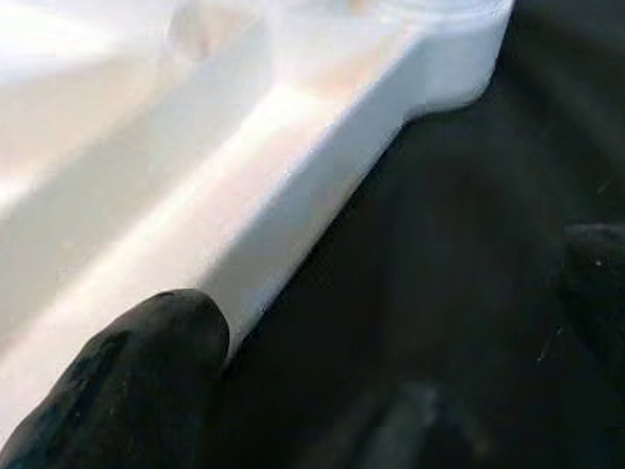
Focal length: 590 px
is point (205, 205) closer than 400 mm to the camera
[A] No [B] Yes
[B] Yes
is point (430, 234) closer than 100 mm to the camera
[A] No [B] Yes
[A] No
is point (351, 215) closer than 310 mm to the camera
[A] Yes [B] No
[A] Yes
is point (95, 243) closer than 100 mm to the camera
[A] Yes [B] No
[B] No
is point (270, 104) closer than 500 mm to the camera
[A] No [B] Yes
[B] Yes
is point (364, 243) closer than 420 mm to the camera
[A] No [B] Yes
[B] Yes
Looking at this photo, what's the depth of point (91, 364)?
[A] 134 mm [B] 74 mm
[B] 74 mm
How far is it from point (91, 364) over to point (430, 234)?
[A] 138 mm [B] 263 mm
[A] 138 mm
